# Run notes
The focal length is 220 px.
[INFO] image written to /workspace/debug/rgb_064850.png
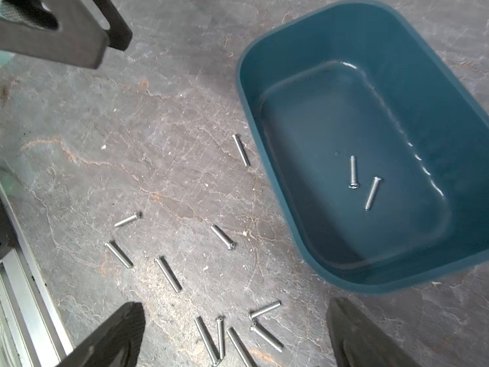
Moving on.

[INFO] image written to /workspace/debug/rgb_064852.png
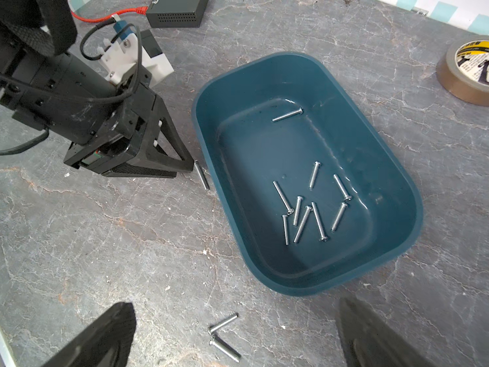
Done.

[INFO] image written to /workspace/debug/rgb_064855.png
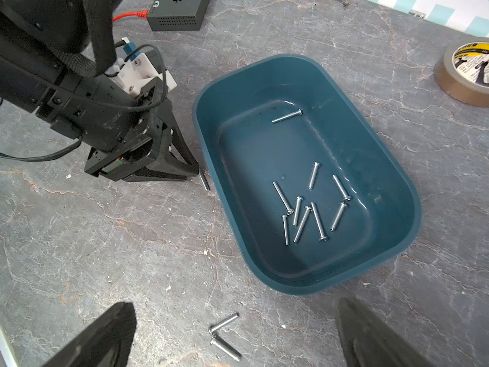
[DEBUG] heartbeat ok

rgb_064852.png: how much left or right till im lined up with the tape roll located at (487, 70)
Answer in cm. Right 33.4 centimetres.
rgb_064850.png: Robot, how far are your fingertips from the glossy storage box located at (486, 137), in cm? 22.2 centimetres.
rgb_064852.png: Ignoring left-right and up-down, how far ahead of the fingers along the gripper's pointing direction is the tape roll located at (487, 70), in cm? 27.2 centimetres.
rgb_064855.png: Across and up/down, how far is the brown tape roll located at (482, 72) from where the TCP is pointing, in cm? Right 33.2 centimetres and up 8.9 centimetres.
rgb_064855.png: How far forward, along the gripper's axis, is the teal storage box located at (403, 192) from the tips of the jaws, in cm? 12.2 centimetres.
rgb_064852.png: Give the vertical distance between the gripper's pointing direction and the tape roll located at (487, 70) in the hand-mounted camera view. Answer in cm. Up 9.1 centimetres.
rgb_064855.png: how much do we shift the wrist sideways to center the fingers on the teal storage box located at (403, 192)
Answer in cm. Right 15.4 centimetres.
